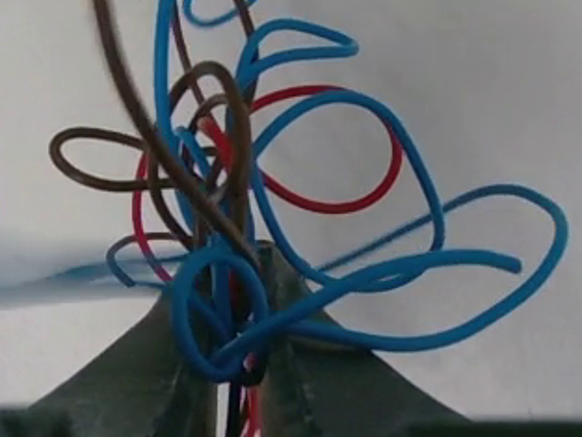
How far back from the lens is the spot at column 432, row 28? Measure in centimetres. Somewhere near 21.6 centimetres.
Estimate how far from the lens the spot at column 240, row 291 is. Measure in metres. It's about 0.121 metres away.
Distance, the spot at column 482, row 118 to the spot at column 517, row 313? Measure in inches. Roughly 2.1 inches.
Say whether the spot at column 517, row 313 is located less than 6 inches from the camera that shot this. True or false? false
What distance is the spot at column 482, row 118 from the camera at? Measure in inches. That's 8.6 inches.
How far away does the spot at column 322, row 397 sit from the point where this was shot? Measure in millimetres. The depth is 80 millimetres.
